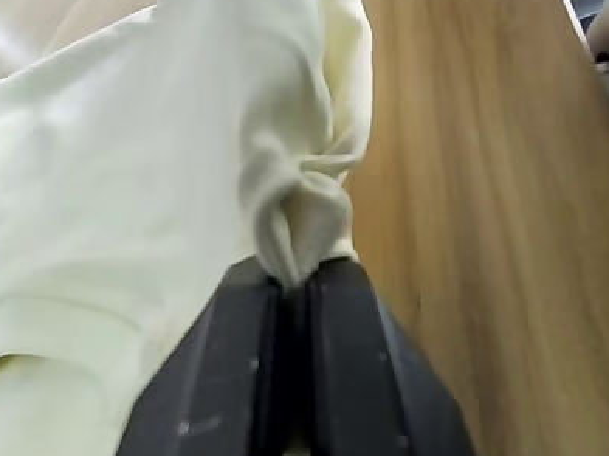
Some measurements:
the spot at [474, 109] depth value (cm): 15.7
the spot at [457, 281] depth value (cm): 13.1
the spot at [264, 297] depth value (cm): 7.2
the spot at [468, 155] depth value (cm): 15.0
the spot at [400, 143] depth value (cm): 16.4
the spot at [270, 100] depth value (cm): 8.6
